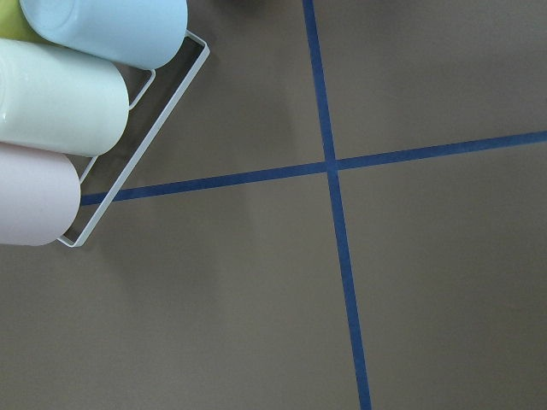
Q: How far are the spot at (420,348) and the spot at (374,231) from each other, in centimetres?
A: Estimated: 11.3 cm.
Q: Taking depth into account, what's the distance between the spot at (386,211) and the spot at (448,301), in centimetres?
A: Best guess: 9.9 cm.
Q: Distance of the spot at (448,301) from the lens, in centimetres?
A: Somewhere near 36.0 cm.
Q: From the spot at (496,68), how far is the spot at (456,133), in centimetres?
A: Roughly 7.1 cm in a straight line.
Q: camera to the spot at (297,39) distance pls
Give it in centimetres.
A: Looks like 37.7 cm.
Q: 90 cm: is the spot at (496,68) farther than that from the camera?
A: no
